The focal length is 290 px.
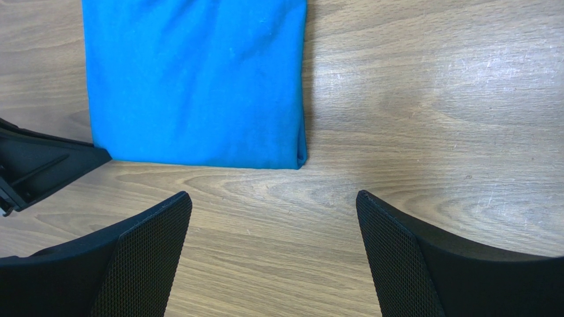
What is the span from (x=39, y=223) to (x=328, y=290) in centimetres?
41.8

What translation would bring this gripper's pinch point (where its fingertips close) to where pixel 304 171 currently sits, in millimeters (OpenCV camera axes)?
(22, -11, 78)

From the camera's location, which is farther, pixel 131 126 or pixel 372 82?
pixel 131 126

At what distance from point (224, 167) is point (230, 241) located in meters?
0.07

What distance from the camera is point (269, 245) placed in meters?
0.25

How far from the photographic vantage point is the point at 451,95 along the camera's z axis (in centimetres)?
17.8

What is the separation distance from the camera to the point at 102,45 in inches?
10.74

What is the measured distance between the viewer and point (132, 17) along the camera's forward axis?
10.01 inches

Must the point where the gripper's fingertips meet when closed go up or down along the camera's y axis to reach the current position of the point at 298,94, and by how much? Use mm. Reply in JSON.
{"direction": "up", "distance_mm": 68}

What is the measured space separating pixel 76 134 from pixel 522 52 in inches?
16.42

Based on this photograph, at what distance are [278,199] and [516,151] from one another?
0.16 metres

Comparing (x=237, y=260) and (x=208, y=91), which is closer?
(x=208, y=91)

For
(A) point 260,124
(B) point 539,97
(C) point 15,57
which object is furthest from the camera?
(C) point 15,57

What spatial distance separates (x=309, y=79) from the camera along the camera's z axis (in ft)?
0.70

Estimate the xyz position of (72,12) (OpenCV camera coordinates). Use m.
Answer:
(-0.222, -0.156, 0.300)

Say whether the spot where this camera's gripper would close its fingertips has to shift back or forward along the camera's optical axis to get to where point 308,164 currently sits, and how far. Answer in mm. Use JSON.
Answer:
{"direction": "forward", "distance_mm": 75}

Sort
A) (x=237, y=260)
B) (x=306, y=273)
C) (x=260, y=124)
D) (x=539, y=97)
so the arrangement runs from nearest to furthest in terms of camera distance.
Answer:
(x=539, y=97) < (x=260, y=124) < (x=306, y=273) < (x=237, y=260)

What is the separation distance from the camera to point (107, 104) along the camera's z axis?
0.926 ft

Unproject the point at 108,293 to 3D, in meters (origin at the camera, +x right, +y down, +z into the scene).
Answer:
(-0.049, 0.038, 0.081)

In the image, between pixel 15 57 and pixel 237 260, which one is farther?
pixel 15 57

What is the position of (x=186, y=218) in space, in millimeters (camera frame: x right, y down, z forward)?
(-48, 29, 143)

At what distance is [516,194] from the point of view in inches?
6.82

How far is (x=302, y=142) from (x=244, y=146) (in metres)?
0.05

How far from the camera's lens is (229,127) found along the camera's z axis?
231mm

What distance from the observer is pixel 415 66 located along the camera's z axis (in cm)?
18.3

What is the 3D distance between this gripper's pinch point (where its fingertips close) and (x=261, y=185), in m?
0.10

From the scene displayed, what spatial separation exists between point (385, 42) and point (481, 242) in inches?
5.70
